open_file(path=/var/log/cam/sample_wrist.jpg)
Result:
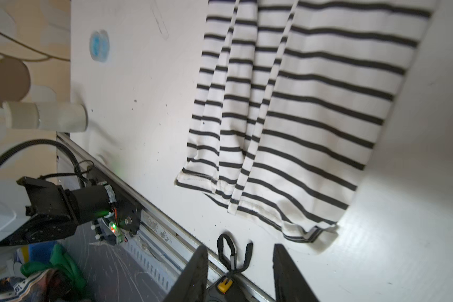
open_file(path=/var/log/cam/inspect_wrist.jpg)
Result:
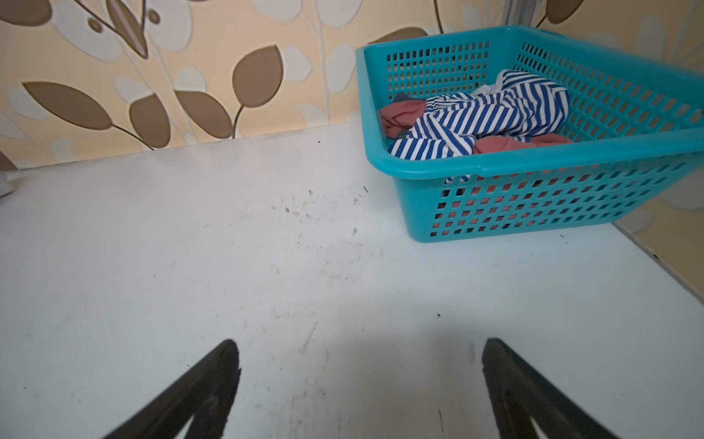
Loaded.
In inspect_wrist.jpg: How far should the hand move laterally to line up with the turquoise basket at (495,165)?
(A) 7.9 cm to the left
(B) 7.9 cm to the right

(B) 7.9 cm to the right

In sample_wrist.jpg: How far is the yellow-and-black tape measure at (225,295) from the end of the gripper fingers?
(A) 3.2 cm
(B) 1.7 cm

(A) 3.2 cm

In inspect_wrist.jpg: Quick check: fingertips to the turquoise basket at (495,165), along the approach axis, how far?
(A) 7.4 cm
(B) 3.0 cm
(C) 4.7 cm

(A) 7.4 cm

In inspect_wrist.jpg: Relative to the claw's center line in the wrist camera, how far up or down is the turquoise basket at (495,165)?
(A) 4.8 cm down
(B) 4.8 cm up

(B) 4.8 cm up

